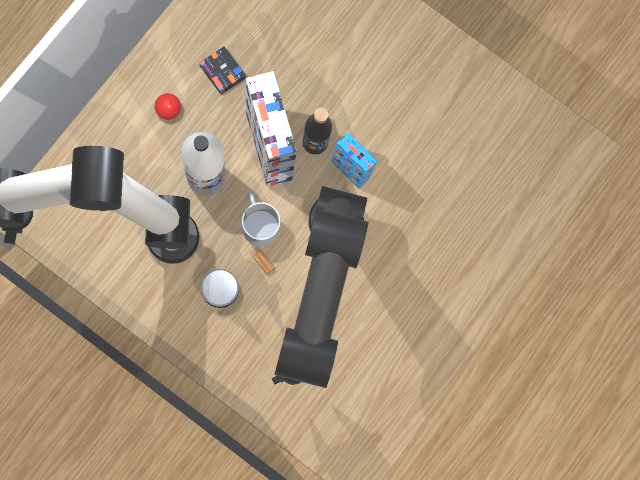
> Measure how much further back point (607, 334) is relative to point (5, 205). Measure in m. No need to be exact. Tell me briefly.
About 1.1 metres further away.
> How far off is the can seen at (220, 288) from whoever took this picture? Measure in m. No need to be exact. Tell me briefly.
2.6 metres, roughly.
> Give an estimate of the distance between the can seen at (220, 288) and the bottle seen at (204, 163). Measure in m. No need to be exact. Tell me briefly.
approx 0.3 metres
> How much distance separates the camera from the box seen at (222, 70)? Measure in m. No need to be exact. Answer in a sentence.
The depth is 2.7 metres.
> In this picture, how far from the camera is the bottle seen at (204, 163)? Measure in m. No need to be exact. Tell me briefly.
2.5 metres, roughly.
> Depth-wise, point (166, 227) or point (377, 31): which comes first? Answer in a sentence.
Point (166, 227) is in front.
